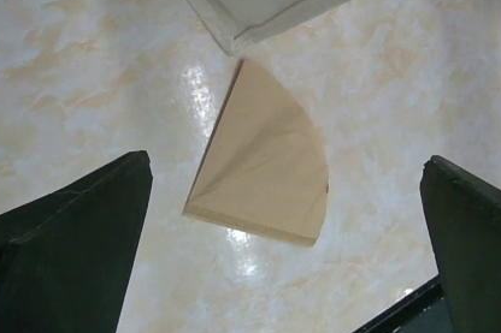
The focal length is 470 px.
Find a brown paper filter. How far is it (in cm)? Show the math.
Position in the image: (261, 182)
Endpoints: (247, 231), (297, 103)
Span in pixels = √((297 − 247)² + (231 − 103)²) = 137 px
Actual span ≈ 10.2 cm
Depth = focal length × actual span ÷ span in pixels = 470 × 10.2 ÷ 137 = 35.0 cm
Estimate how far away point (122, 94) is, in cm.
30.0
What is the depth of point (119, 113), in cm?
29.9
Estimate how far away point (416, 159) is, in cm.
42.9
